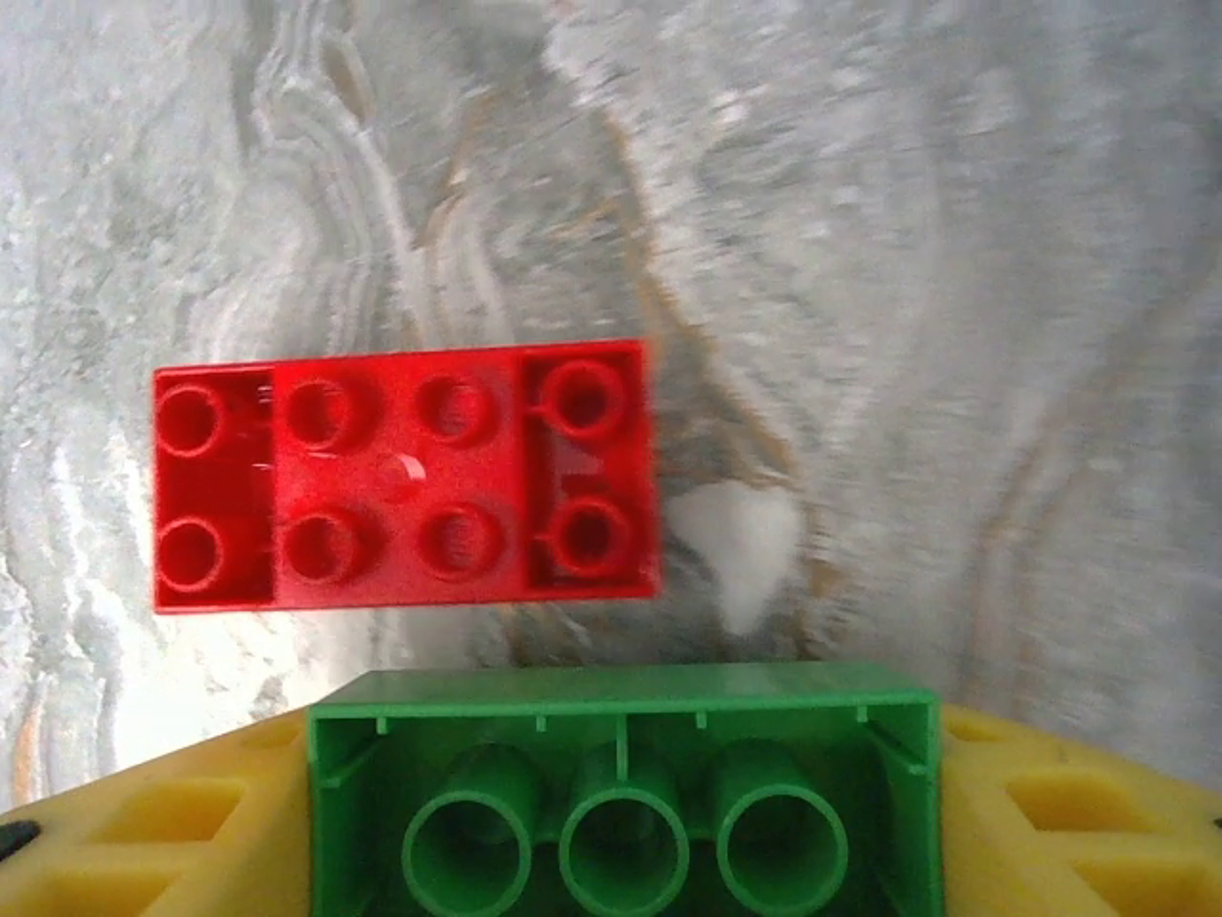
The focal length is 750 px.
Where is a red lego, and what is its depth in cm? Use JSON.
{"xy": [451, 476], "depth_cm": 9.2}
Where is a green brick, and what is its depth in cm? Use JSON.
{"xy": [753, 788], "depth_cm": 7.5}
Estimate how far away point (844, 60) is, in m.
0.112
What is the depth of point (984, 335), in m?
0.108
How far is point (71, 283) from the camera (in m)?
0.116
